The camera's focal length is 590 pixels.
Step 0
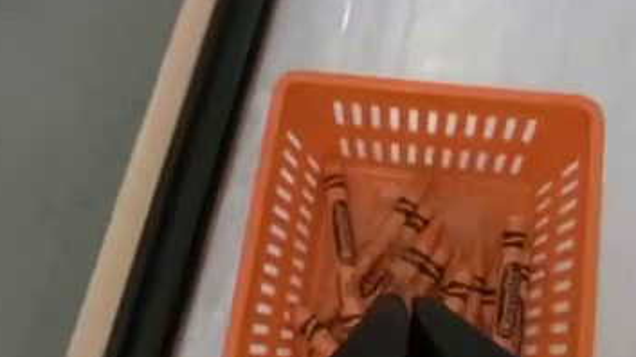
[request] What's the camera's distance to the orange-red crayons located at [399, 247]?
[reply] 9.3 in
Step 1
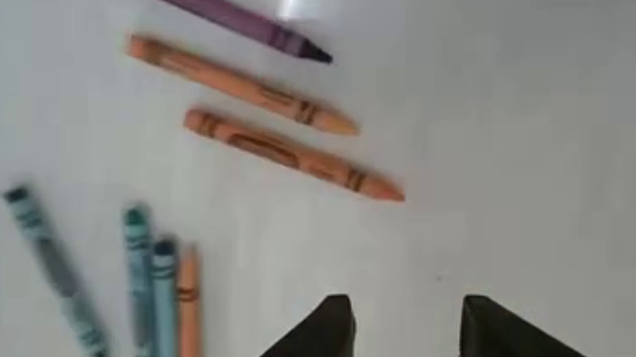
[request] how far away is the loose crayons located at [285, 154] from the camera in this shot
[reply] 8.9 in
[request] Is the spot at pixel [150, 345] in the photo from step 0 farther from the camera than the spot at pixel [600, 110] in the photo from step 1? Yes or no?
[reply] yes
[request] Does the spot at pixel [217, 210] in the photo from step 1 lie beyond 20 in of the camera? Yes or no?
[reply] no
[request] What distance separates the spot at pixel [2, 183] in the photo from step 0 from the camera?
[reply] 41.1 in
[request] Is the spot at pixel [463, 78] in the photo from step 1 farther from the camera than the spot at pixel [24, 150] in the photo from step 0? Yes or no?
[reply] no
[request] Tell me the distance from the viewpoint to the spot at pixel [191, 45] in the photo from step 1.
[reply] 8.7 in
